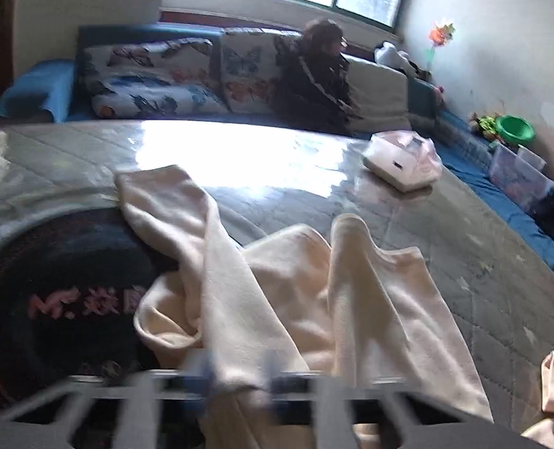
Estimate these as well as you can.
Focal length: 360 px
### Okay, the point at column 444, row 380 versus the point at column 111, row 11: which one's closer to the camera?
the point at column 444, row 380

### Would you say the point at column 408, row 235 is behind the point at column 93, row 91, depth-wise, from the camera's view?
no

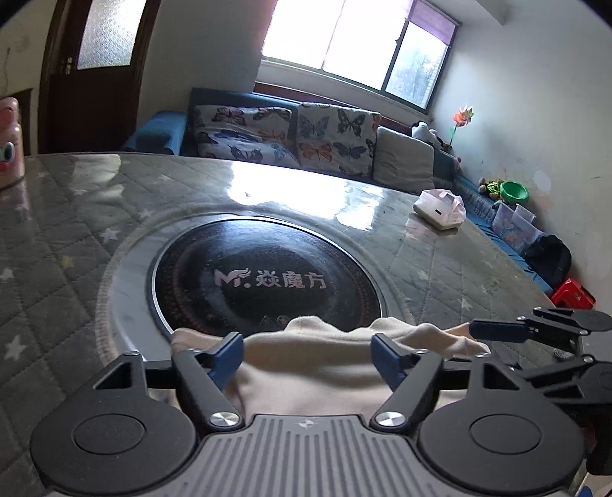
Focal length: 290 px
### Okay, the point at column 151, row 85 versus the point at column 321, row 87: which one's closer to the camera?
the point at column 151, row 85

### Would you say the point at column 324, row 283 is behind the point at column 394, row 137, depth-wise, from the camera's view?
no

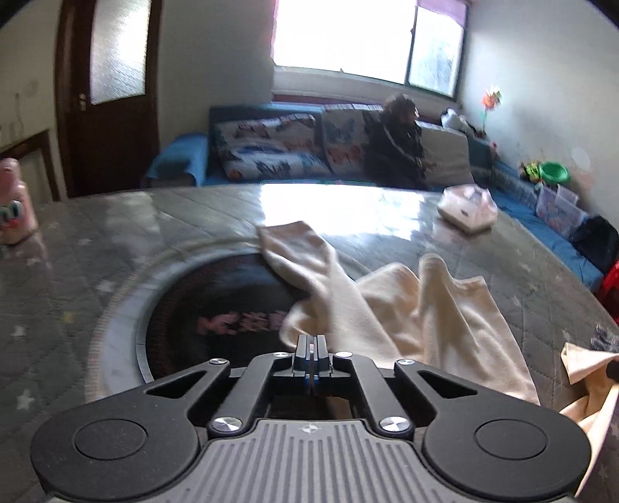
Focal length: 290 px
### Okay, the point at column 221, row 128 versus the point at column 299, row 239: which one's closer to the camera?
the point at column 299, row 239

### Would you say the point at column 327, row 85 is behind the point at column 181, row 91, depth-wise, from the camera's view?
yes

